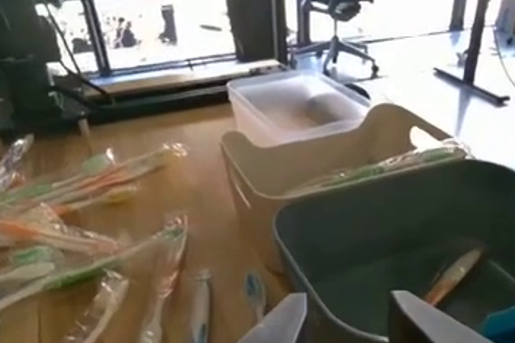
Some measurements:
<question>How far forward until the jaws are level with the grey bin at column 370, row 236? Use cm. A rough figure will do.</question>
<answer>It's 26 centimeters.</answer>
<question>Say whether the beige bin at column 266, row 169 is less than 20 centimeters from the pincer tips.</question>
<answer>no</answer>
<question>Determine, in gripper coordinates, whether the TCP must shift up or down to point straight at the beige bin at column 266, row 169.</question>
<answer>You'd move down.</answer>
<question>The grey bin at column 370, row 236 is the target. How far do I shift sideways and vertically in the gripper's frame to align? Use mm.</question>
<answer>Move 37 millimeters to the right and 84 millimeters down.</answer>
